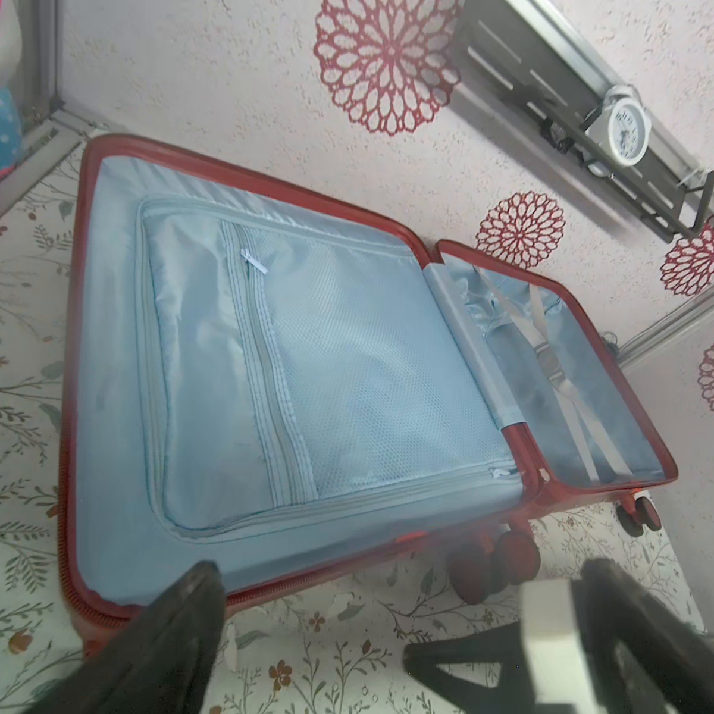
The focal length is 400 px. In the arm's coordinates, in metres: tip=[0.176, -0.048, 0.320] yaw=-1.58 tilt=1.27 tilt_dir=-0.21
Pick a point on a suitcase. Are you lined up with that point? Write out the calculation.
Suitcase: at (341, 395)
Where the gripper would land if lowered vertically: (224, 671)
Gap right in the picture ≈ 0.045 m
Gap up in the picture ≈ 0.194 m
Picture right, in the arm's axes = (cos(yaw), sin(yaw)) = (cos(-1.58), sin(-1.58)) = (-0.009, -1.000)
Picture up, in the arm's axes = (-sin(yaw), cos(yaw)) = (1.000, -0.009)
Move = gap right · picture right + gap up · picture up = 0.045 · (-0.009, -1.000) + 0.194 · (1.000, -0.009) = (0.194, -0.047) m
New position = tip + move = (0.176, -0.048) + (0.194, -0.047) = (0.370, -0.095) m
Length of the move = √(0.194² + (-0.047)²) = 0.200 m
Lined up (within 0.02 m)? 0.200 ≥ 0.02, so no
